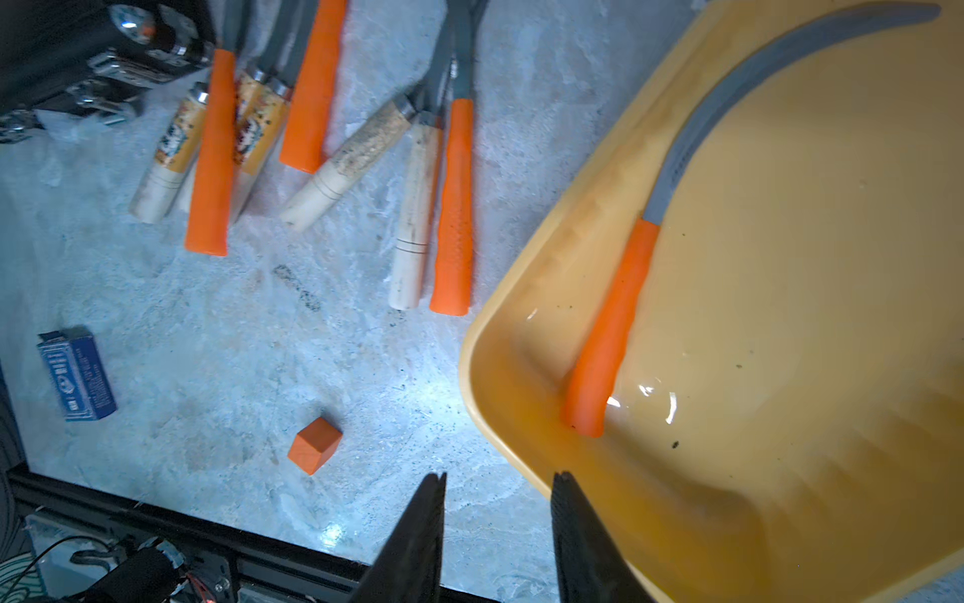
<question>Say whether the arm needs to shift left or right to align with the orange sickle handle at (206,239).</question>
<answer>left</answer>
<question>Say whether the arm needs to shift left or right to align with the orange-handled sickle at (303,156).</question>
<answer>left</answer>
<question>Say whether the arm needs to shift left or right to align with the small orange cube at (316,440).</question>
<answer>left</answer>
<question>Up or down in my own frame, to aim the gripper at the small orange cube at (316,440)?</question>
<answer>down</answer>
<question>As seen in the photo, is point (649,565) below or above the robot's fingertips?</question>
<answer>below</answer>
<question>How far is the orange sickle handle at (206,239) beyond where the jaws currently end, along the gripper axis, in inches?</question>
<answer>7in</answer>
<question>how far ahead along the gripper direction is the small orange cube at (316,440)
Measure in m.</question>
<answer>0.16m</answer>
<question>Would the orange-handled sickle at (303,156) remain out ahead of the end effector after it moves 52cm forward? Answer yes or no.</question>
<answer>no</answer>
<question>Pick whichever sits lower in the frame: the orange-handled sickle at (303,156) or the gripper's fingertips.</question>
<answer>the gripper's fingertips</answer>
